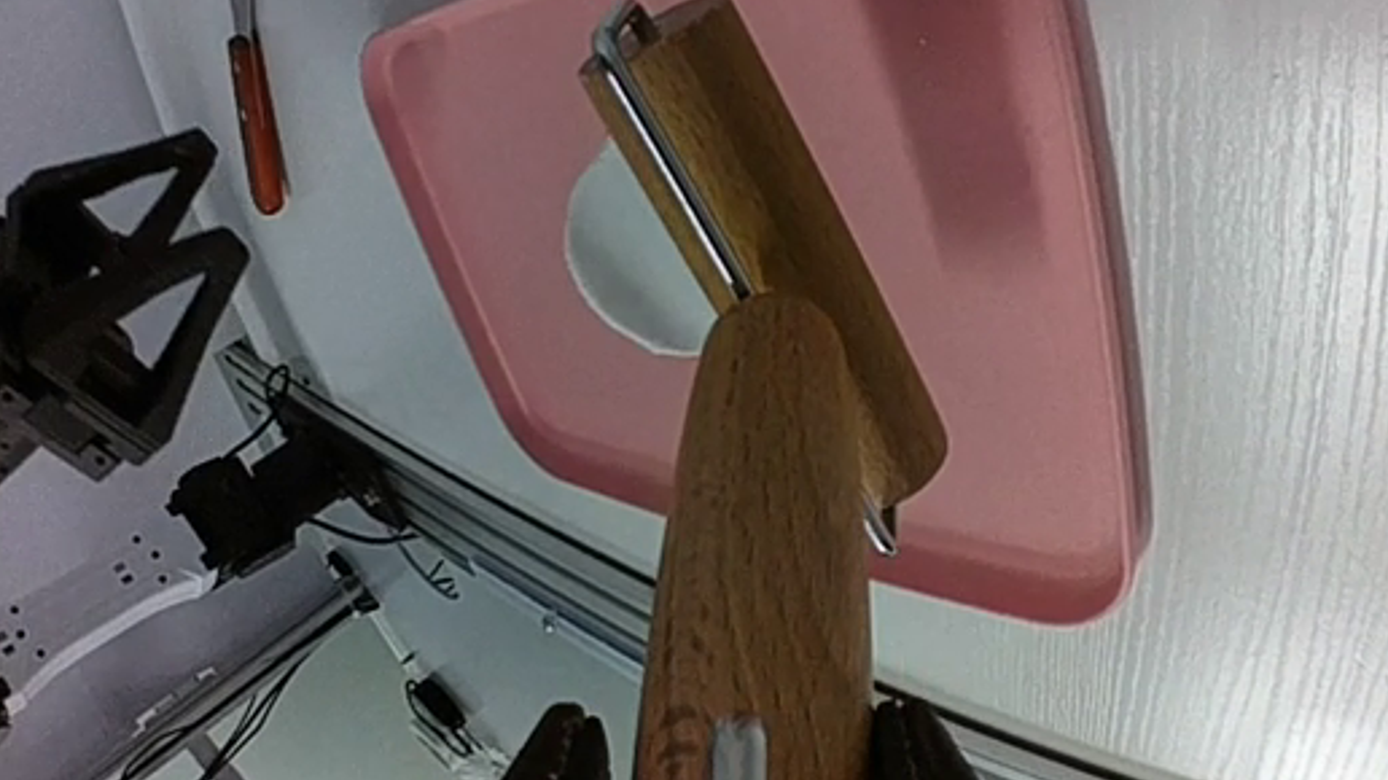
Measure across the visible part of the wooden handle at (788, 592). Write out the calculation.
Real span ≈ 2.4 cm
Opposite edges: (656, 589), (866, 594)
Apparent span = √((866 − 656)² + (594 − 589)²) = 210 px
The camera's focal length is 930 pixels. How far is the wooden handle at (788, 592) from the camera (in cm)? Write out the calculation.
Depth = focal length × real span ÷ apparent span = 930 × 2.4 ÷ 210 = 10.6 cm
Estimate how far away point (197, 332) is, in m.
0.273
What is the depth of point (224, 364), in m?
0.802
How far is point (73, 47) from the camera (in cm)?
63.0
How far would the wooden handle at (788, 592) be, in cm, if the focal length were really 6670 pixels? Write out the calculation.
Depth = focal length × real span ÷ apparent span = 6670 × 2.4 ÷ 210 = 76.2 cm
